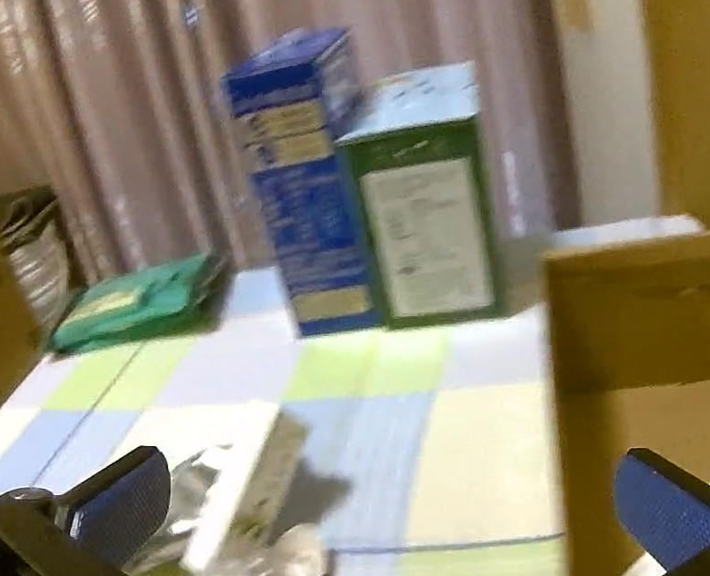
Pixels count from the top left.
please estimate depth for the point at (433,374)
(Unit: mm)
599 millimeters
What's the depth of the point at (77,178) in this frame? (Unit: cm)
170.9 centimeters
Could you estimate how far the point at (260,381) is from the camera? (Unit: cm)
65.3 centimeters
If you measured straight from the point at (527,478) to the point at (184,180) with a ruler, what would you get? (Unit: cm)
141.9 centimeters
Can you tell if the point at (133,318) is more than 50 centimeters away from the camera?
yes
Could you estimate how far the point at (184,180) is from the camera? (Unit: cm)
169.7 centimeters
